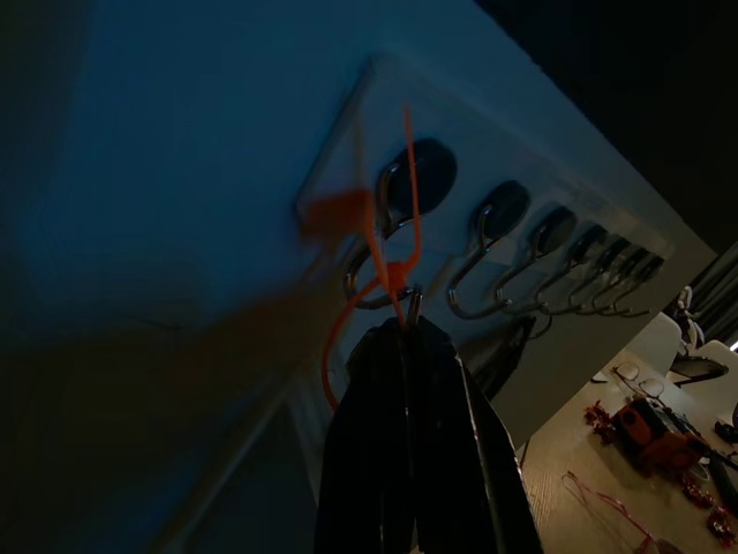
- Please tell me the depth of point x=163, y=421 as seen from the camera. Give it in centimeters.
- 12.2 centimeters
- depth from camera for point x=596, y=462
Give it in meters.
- 0.644 meters
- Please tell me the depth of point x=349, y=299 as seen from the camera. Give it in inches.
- 4.9 inches
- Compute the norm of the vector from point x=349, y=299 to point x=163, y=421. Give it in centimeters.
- 5.9 centimeters
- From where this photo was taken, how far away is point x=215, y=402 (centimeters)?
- 12.8 centimeters
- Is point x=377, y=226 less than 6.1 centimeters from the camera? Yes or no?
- No
